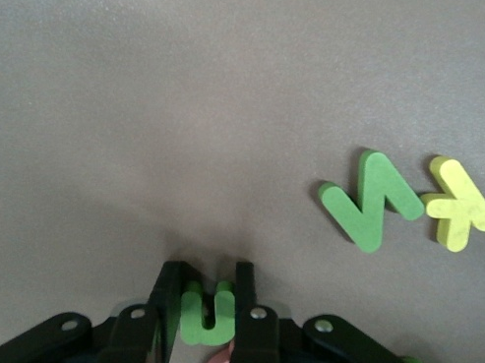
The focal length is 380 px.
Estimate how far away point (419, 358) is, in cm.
16.4
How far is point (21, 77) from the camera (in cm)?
14.5
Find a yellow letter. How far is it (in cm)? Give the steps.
Location: (455, 206)
Edge pixels: (430, 216), (475, 185)
Size in the image = √((475 − 430)² + (216 − 185)²) = 55 px
Real size ≈ 2.0 cm
Depth = focal length × real size / size in the image = 380 × 2.0 / 55 = 13.8 cm
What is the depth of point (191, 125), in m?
0.148
